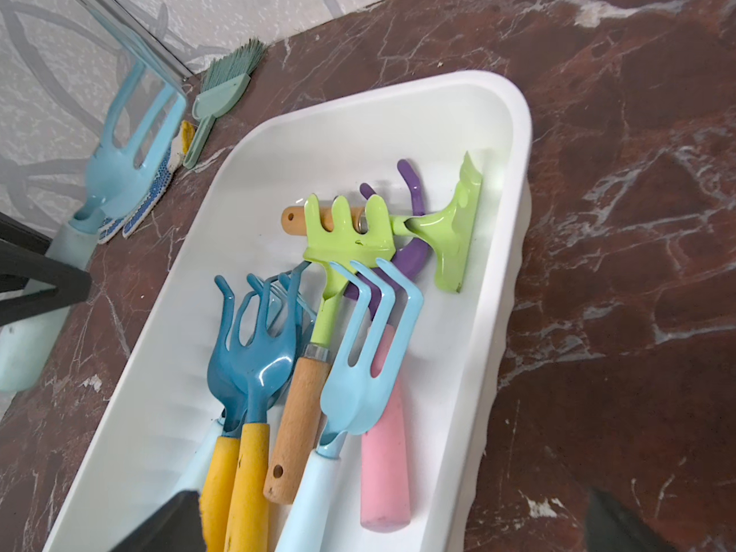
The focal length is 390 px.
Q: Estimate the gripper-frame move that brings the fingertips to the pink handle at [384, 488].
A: left by 0.003 meters; down by 0.082 meters; forward by 0.068 meters
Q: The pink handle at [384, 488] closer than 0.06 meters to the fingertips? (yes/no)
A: no
